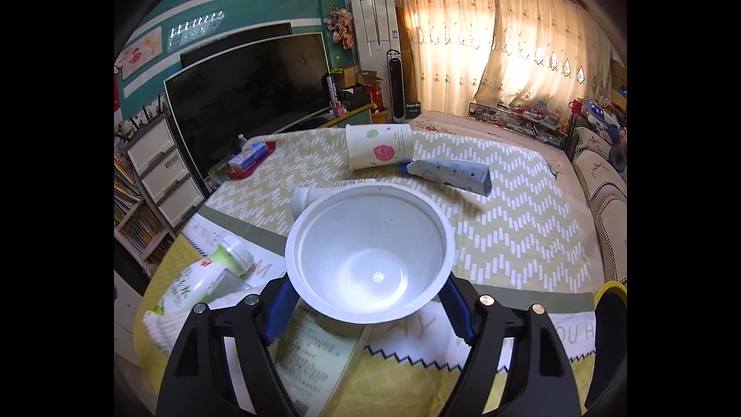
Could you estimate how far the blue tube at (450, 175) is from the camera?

Maybe 8.0 in.

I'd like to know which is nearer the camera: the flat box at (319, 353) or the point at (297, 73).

The nearer one is the flat box at (319, 353).

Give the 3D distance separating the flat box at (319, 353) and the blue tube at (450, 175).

I get 8.1 in.

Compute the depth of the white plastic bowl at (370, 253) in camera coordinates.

Looks like 5.5 in.

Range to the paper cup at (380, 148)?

Roughly 9.4 in from the viewpoint.

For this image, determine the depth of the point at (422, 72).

Looks like 83.0 in.

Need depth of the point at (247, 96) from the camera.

43.6 in, roughly.

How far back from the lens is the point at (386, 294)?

Looks like 4.6 in.

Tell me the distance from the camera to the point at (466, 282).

Approximately 3.4 in.

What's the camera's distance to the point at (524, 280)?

Looks like 5.1 in.

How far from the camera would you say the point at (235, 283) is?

That's 4.5 in.

